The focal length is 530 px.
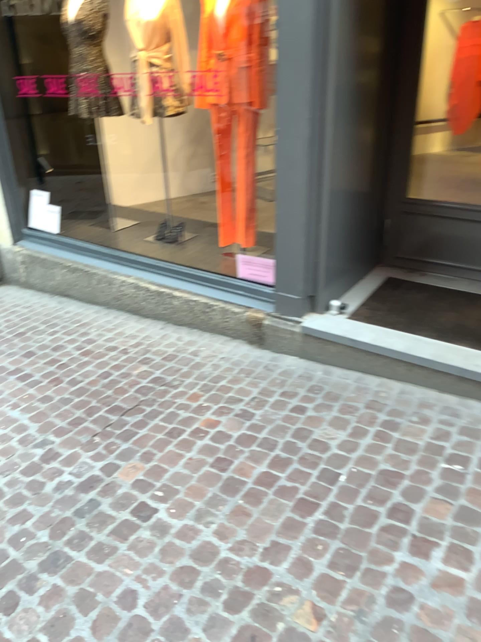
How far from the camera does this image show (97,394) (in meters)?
2.92

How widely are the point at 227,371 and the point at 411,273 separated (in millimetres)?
1439

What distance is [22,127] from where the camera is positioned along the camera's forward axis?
4379mm

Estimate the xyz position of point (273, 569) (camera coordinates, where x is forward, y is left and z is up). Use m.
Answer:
(1.80, -0.11, -0.86)

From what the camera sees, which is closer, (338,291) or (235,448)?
(235,448)

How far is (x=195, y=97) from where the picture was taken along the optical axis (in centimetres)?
306

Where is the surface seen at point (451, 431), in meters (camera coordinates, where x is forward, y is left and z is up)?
(2.33, -0.93, -0.52)

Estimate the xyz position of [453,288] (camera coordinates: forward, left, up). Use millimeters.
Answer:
(3291, -1329, 159)

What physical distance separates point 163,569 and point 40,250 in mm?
3022

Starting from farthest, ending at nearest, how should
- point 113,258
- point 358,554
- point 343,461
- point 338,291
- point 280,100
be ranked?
point 113,258, point 338,291, point 280,100, point 343,461, point 358,554

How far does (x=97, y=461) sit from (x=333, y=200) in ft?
5.97

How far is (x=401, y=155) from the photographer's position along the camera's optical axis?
338cm

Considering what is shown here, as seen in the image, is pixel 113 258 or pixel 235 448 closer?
pixel 235 448

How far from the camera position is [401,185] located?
11.4 ft

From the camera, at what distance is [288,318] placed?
301 cm

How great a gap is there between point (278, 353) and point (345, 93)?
146cm

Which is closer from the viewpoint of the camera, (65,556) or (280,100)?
(65,556)

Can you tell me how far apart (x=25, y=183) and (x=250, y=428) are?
3.12m

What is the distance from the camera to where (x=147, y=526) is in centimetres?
202

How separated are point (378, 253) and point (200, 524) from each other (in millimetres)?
2340

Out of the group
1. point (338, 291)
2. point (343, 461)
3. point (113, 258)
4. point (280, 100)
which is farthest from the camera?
point (113, 258)

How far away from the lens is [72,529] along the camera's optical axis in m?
2.04

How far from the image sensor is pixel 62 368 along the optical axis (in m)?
3.20
